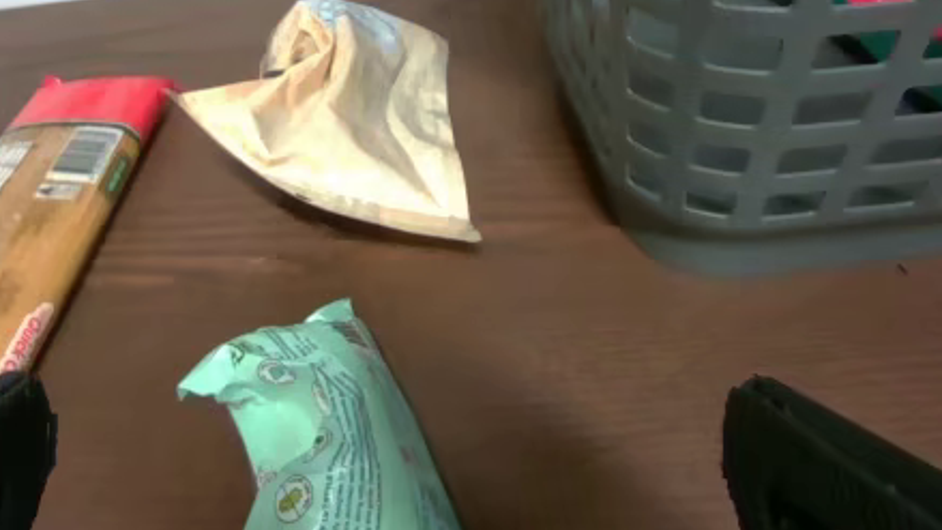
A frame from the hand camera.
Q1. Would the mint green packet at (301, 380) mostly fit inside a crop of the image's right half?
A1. no

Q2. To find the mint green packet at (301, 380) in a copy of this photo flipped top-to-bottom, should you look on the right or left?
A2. left

